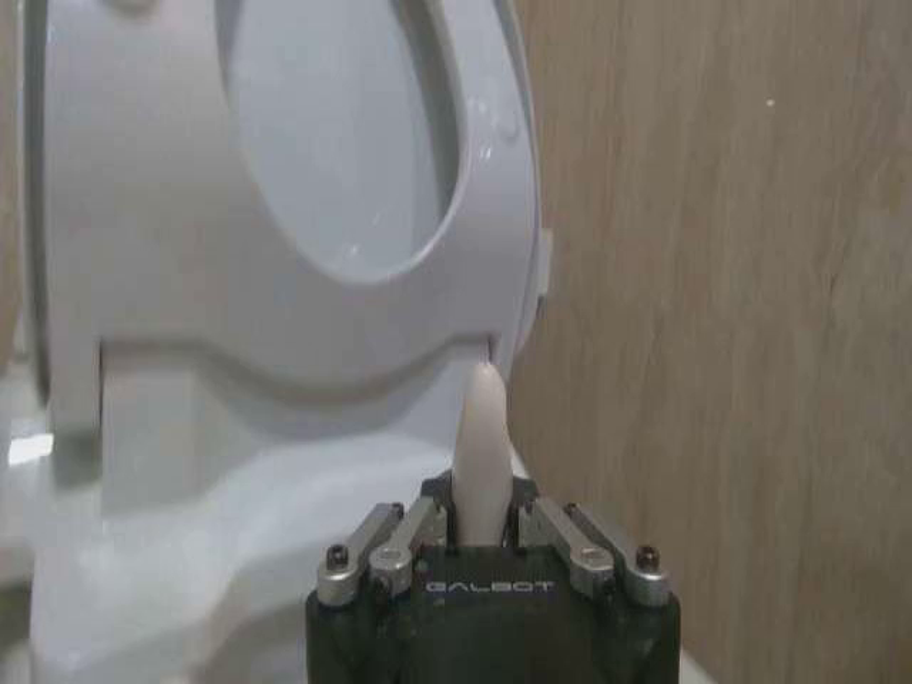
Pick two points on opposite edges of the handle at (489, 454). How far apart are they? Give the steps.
Real size ≈ 2.2 cm
Edge pixels: (455, 454), (512, 454)
Size in pixels = 512 − 455 = 57 px
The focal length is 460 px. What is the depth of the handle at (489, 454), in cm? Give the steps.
Distance = focal length × real size / size in pixels = 460 × 2.2 / 57 = 17.8 cm
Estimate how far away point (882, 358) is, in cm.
47.9
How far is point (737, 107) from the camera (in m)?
0.590
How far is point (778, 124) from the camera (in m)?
0.554
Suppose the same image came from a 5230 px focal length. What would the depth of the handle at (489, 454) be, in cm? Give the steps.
Distance = focal length × real size / size in pixels = 5230 × 2.2 / 57 = 201.9 cm
